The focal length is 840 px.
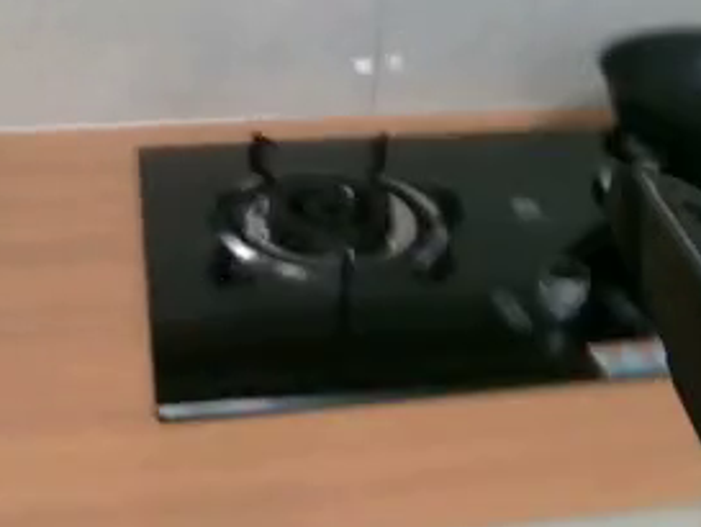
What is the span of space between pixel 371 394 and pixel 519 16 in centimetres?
64.1

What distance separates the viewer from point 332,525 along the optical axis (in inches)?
22.06

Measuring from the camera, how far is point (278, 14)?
99.6 cm

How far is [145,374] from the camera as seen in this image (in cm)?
63.5

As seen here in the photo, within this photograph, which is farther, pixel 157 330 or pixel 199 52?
pixel 199 52

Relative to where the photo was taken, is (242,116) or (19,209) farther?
(242,116)

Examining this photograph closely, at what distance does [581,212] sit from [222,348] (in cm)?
42.4

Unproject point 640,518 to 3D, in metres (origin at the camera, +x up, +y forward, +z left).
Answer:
(-0.170, 0.615, -0.191)

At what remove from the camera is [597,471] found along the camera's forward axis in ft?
2.03

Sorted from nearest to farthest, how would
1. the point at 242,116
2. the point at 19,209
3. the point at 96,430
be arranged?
the point at 96,430 → the point at 19,209 → the point at 242,116

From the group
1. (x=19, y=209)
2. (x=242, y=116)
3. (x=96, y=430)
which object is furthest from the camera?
(x=242, y=116)

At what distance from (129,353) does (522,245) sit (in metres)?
0.39

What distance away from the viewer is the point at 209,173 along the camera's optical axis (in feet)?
2.91

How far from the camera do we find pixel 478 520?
57.9cm

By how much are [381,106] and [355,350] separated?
1.695ft

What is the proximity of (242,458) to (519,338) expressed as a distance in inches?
10.19

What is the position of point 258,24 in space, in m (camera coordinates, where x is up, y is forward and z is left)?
(0.288, 0.998, 0.114)

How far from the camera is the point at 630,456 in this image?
63.4 cm

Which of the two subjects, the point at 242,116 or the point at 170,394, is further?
the point at 242,116

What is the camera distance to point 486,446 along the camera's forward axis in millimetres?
624

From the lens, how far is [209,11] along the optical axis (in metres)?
0.97

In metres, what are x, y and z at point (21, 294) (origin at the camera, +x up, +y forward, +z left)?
(-0.027, 0.691, 0.280)

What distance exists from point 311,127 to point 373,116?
0.321ft
